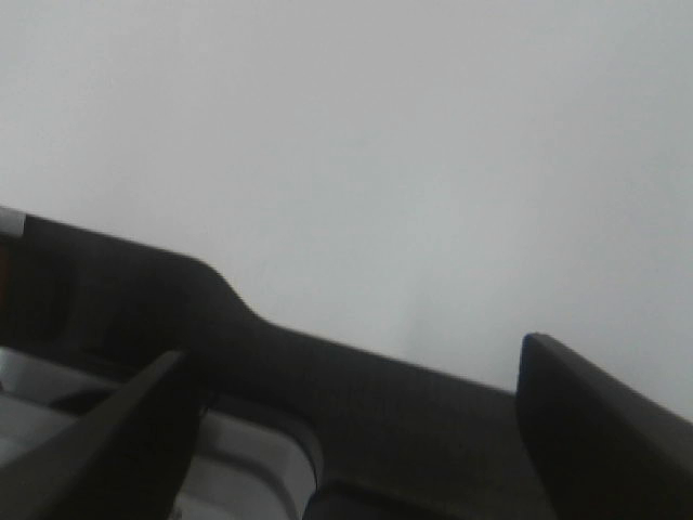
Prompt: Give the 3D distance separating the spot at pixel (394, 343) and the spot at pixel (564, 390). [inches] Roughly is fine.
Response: 8 in.

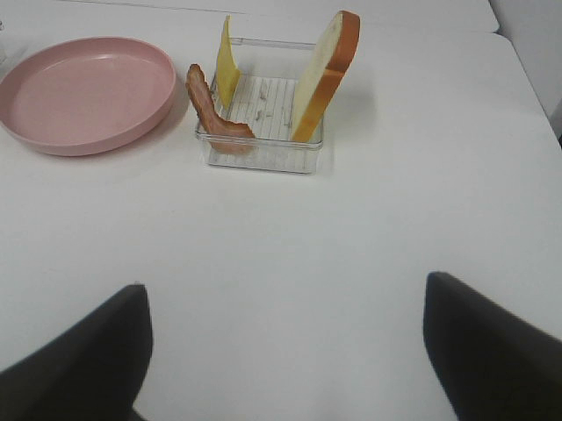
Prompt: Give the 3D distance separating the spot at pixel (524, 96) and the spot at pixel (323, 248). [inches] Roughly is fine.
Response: 14 in.

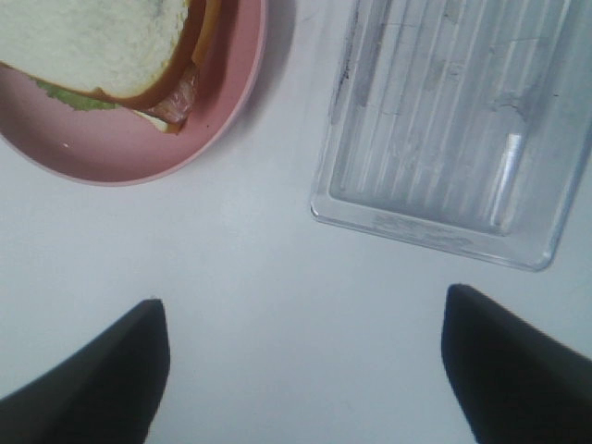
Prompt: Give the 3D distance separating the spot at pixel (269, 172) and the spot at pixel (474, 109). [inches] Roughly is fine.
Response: 5 in.

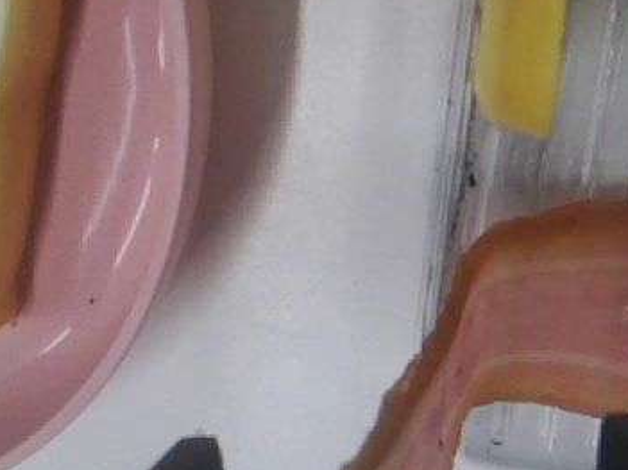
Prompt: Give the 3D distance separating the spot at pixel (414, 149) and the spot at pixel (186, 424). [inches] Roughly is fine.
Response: 3 in.

